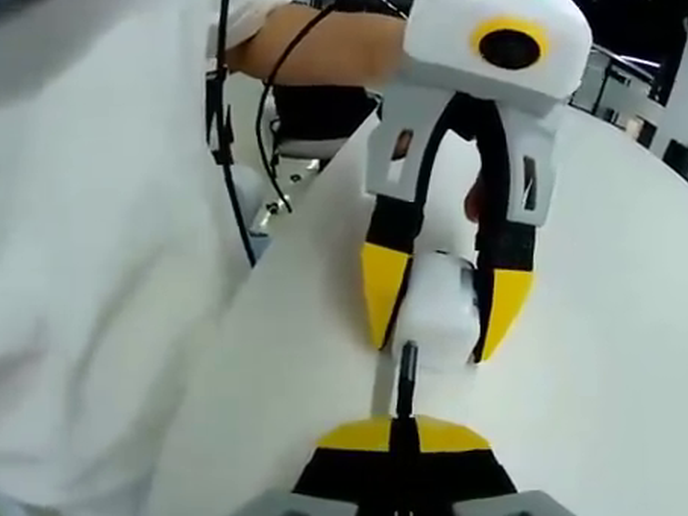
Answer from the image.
the spot at column 653, row 126 / the spot at column 547, row 337 distance (centimeters) = 387.9
camera-to-spot at column 419, row 281 distance (centimeters) = 14.7
camera proximity the spot at column 355, row 418 vs the spot at column 609, row 299 = spot at column 355, row 418
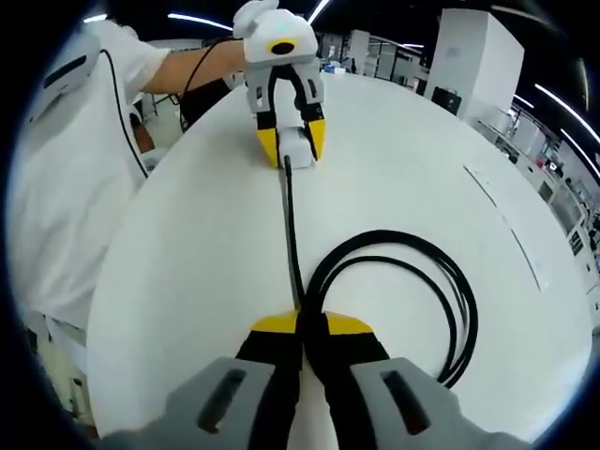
the spot at column 441, row 85 / the spot at column 232, row 322 distance (centimeters) = 354.4
camera-to-spot at column 291, row 217 distance (centimeters) = 18.0
camera proximity the spot at column 463, row 223 vs the spot at column 179, row 306 = spot at column 179, row 306
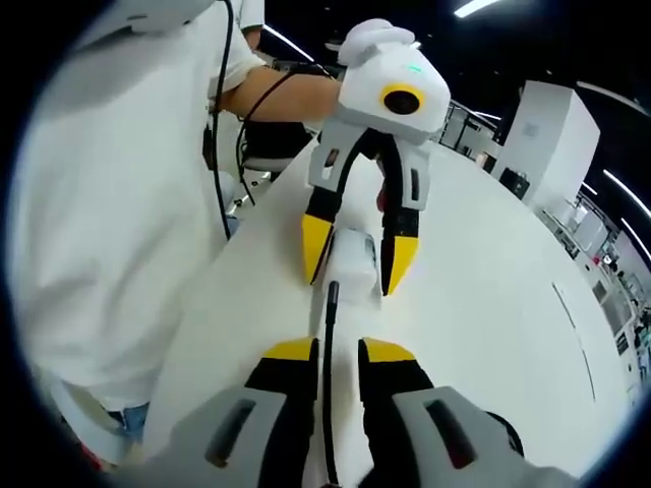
the spot at column 295, row 222 / the spot at column 477, row 325 distance (centimeters) = 21.9
camera-to-spot at column 334, row 294 distance (centimeters) = 13.9
